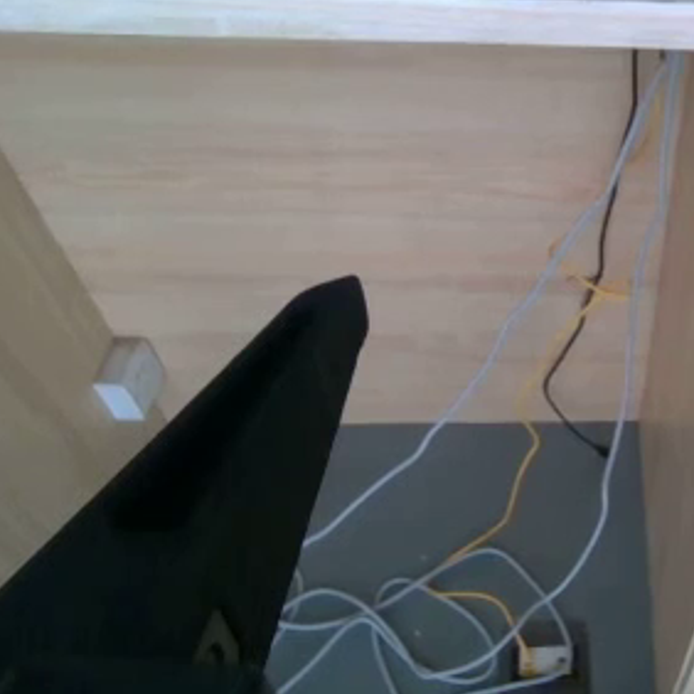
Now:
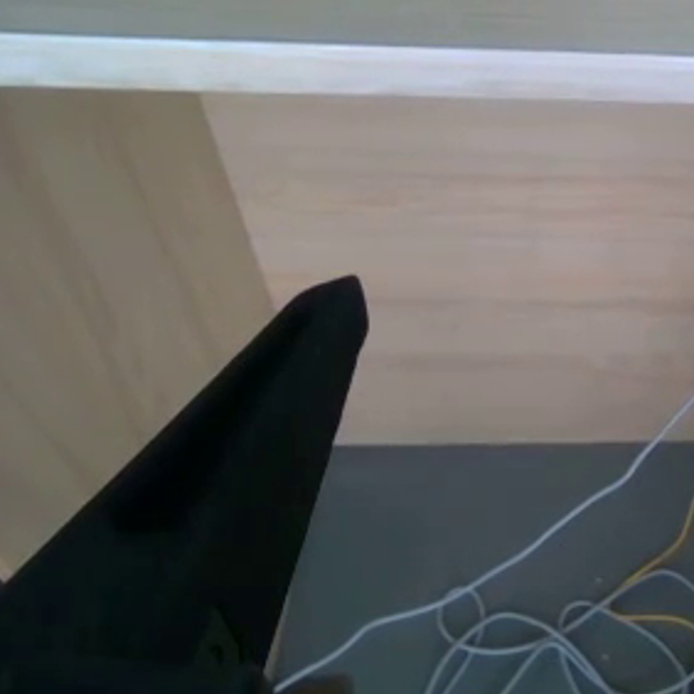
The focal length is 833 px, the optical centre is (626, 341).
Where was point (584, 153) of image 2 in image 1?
[352, 126]
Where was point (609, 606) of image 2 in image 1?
[427, 583]
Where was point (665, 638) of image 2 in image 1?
[479, 615]
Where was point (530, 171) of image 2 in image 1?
[303, 143]
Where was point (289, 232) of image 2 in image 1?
[79, 205]
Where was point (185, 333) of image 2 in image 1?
out of view
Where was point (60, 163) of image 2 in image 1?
out of view
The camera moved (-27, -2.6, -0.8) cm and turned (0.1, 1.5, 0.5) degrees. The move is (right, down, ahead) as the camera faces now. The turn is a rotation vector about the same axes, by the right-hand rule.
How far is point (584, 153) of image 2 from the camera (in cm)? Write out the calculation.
Match in image 1: (352, 126)
Lens distortion: small
Corrected for the turn = (352, 126) rotated by (-0.1, -1.5, -0.5) degrees = (326, 128)
Parallax in x = 326 - 584 = -258 px
Pixels from centre = 326 - 626 = -300 px
Depth = (focal length * move right - pixels from centre * move ahead) / parallax = (833 * (-27) - (-300) * (-0.8)) / (-258) = (-22491 - 240) / (-258) = -22731 / (-258) = 88.1 cm
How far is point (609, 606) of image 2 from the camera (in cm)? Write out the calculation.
Match in image 1: (427, 583)
Lens distortion: small
Corrected for the turn = (427, 583) rotated by (-0.1, -1.5, -0.5) degrees = (406, 588)
Parallax in x = 406 - 609 = -203 px
Pixels from centre = 406 - 626 = -220 px
Depth = (focal length * move right - pixels from centre * move ahead) / parallax = (833 * (-27) - (-220) * (-0.8)) / (-203) = (-22491 - 176) / (-203) = -22667 / (-203) = 111.7 cm
